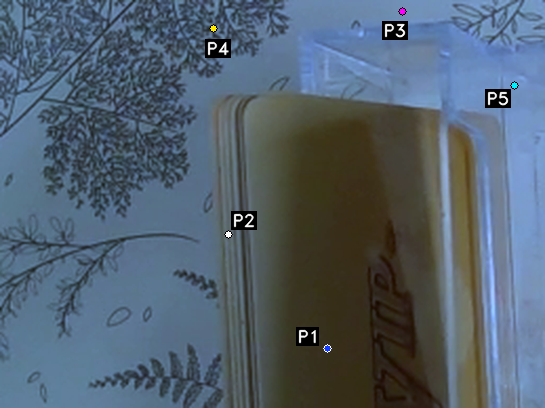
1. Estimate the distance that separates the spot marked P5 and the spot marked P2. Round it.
About 0.13 m apart.
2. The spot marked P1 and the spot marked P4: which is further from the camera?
The more distant is the spot marked P4.
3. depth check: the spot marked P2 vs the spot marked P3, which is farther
The spot marked P3, I'd say.
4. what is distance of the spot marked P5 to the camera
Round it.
The spot marked P5 sits about 0.21 m away.
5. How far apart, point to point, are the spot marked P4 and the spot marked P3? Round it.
Approximately 0.05 m.
